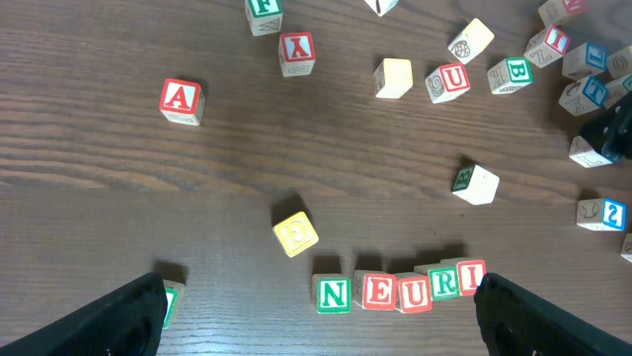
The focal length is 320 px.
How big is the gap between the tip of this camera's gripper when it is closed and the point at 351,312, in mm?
234

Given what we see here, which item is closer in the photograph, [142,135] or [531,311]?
[531,311]

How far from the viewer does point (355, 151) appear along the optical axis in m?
0.333

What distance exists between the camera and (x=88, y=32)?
0.987 feet

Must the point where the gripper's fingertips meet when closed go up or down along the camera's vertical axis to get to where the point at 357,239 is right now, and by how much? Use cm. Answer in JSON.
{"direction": "down", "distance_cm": 2.7}

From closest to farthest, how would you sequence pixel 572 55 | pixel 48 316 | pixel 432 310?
pixel 48 316, pixel 432 310, pixel 572 55

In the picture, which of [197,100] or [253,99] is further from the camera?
[253,99]

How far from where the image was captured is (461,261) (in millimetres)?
314

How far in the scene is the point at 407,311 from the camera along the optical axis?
11.39 inches

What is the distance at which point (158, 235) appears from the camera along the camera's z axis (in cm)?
28.5

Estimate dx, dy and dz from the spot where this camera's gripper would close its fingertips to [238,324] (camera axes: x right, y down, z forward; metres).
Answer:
(-0.071, 0.097, 0.191)

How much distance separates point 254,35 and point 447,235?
0.958ft

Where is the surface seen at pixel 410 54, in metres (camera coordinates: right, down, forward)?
(0.105, -0.141, 0.364)

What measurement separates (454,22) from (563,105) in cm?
17.0

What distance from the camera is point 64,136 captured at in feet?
0.928

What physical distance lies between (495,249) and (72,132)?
43.4cm

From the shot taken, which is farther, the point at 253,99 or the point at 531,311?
the point at 253,99

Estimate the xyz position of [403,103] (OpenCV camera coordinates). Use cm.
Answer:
(9.3, -8.3, 35.3)

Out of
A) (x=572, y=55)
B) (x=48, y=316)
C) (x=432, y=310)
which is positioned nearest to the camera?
(x=48, y=316)

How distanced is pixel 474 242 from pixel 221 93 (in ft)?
1.002

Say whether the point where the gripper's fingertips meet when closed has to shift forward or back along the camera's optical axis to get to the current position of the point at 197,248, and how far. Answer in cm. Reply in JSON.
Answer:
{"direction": "forward", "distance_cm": 19.4}

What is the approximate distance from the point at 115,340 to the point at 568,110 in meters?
0.495

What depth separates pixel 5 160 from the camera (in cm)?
27.1

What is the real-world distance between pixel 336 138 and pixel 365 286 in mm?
146

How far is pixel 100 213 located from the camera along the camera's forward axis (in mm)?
279

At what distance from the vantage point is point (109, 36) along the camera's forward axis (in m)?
0.304

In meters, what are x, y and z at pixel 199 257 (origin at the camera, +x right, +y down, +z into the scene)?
(-0.107, 0.071, 0.289)
